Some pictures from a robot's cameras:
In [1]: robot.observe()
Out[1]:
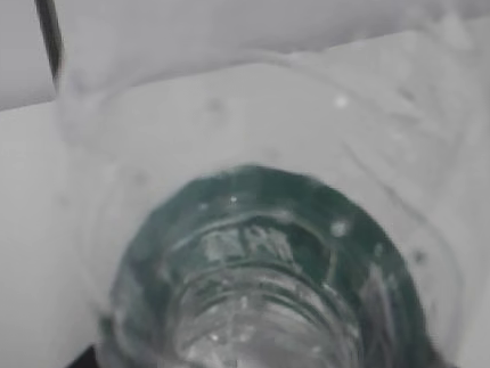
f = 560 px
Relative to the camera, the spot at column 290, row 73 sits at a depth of 13.0 inches.
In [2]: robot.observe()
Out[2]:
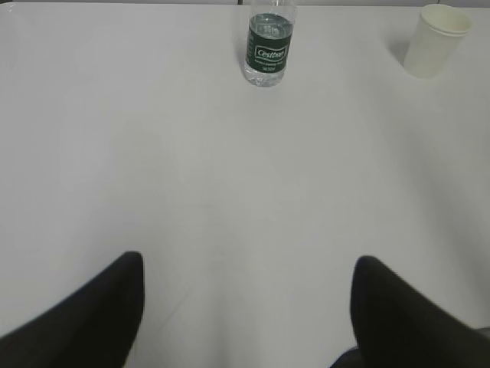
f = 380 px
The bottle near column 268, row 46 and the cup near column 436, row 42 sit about 9.8 inches from each other.
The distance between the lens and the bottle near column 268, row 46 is 19.5 inches.
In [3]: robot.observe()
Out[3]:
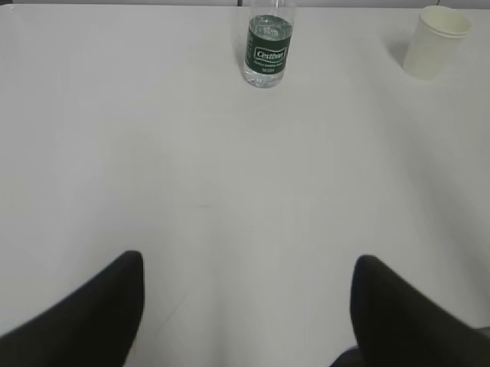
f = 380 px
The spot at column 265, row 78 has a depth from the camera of 21.0 inches.
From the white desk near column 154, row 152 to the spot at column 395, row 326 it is 15.6 inches.
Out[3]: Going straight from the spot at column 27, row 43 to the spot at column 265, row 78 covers 14.4 inches.
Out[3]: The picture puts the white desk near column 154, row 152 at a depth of 17.9 inches.
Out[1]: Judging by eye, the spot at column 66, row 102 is 11.9 inches from the camera.
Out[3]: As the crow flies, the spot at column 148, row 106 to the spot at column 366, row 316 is 17.7 inches.
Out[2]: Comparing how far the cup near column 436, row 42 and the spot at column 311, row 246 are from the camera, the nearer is the spot at column 311, row 246.
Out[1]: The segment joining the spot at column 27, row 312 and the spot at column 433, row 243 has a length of 6.1 inches.
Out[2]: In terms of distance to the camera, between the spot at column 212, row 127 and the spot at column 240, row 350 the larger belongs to the spot at column 212, row 127.
